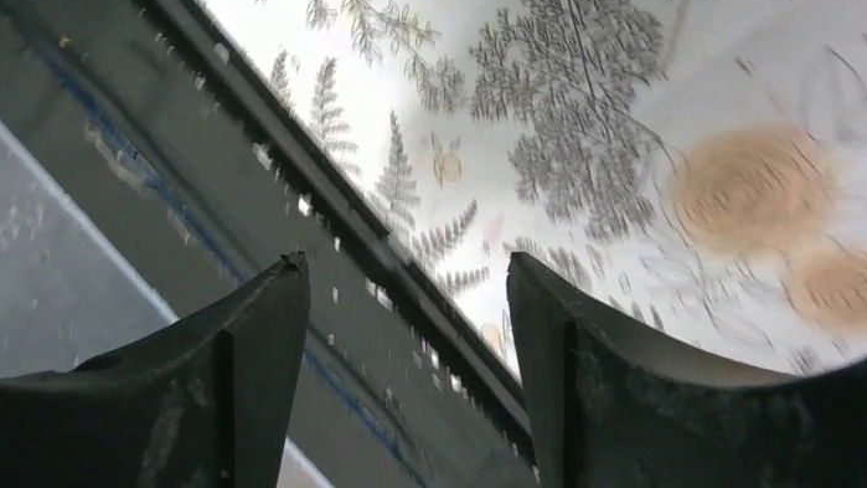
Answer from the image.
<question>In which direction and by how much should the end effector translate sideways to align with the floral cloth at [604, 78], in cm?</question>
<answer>Right by 5.9 centimetres</answer>
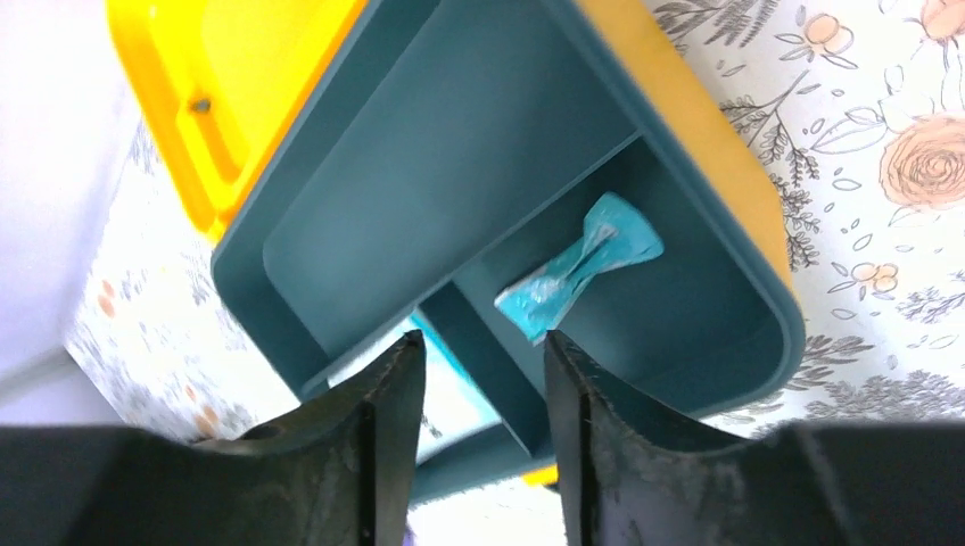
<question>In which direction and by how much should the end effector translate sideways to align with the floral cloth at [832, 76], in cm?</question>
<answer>Right by 14.2 centimetres</answer>
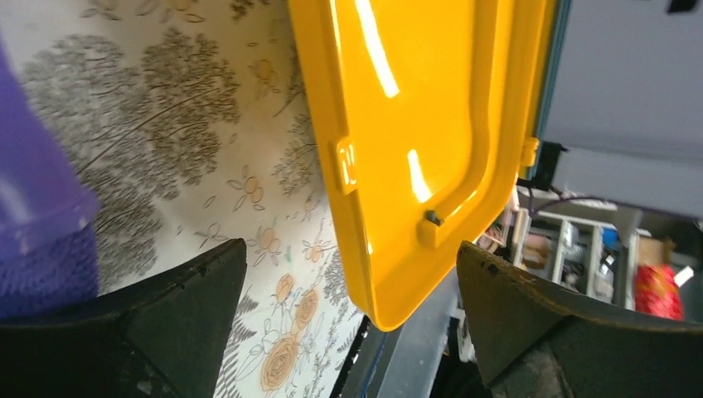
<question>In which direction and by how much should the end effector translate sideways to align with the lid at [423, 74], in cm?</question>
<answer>Right by 3.8 centimetres</answer>
